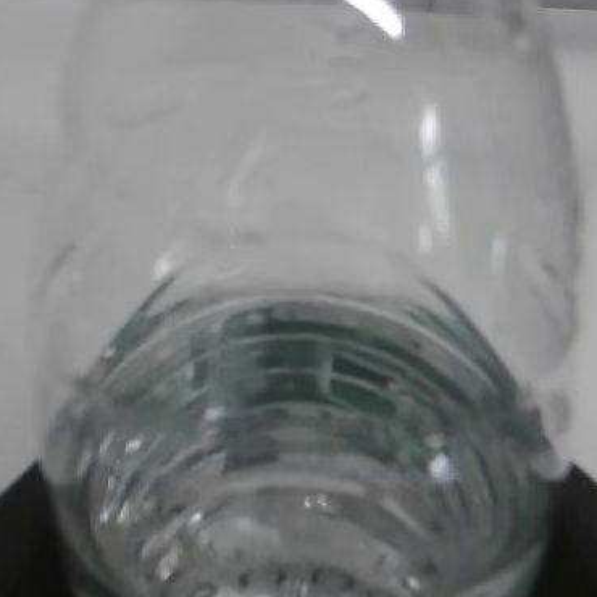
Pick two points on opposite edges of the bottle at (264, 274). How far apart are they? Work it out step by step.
Physical size ≈ 19.6 cm
Opposite edges: (41, 274), (575, 274)
Size in the image = 575 - 41 = 534 px
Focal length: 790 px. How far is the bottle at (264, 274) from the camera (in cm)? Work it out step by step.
Distance from the camera = focal length × physical size / size in the image = 790 × 19.6 / 534 = 29.0 cm
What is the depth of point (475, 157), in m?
0.374
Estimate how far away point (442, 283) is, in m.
0.291
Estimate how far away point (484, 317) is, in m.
0.275
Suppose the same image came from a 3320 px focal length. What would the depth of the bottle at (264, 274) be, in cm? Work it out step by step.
Distance from the camera = focal length × physical size / size in the image = 3320 × 19.6 / 534 = 121.9 cm
